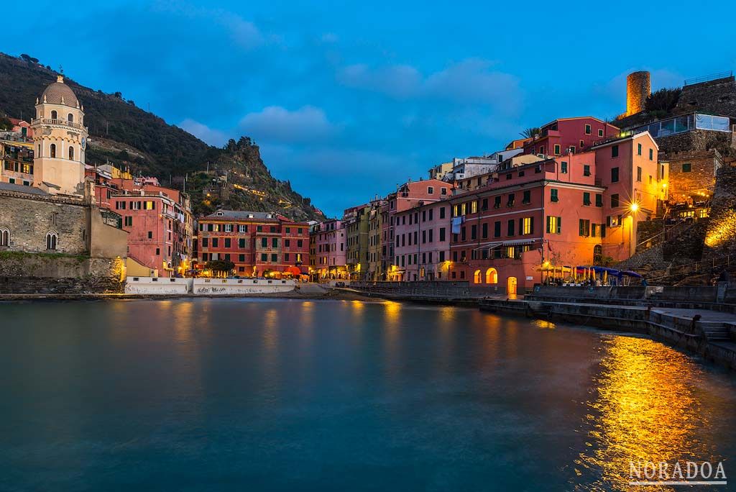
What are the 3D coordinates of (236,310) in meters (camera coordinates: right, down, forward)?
(-11.38, 5.58, 42.25)

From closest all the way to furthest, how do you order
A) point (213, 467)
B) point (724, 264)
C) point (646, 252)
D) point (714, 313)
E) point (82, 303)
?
point (213, 467), point (714, 313), point (724, 264), point (646, 252), point (82, 303)

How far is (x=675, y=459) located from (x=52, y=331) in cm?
2835

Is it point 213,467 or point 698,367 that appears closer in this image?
point 213,467

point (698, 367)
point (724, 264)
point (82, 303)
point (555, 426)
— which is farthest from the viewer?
point (82, 303)

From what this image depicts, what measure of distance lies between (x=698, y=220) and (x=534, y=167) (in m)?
14.0

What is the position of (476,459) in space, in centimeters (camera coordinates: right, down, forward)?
(193, 381, 870)

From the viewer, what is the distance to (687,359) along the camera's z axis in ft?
55.6

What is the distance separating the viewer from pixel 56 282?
52.4 meters

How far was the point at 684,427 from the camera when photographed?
33.0 ft

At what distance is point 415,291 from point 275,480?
4367cm

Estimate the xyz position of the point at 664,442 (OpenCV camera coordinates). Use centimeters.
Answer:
(564, 373, 927)

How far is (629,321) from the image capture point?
1006 inches

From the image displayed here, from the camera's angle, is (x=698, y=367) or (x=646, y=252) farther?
(x=646, y=252)

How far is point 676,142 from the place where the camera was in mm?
52969

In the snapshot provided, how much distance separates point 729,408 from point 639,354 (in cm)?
757

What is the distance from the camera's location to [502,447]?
9141 mm

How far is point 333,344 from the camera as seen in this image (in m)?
22.6

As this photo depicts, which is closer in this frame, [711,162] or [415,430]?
[415,430]

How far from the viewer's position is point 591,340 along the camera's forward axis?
75.0 feet

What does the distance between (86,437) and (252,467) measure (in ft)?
12.6

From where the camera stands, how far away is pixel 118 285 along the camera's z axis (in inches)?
2212

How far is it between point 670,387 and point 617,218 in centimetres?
3438
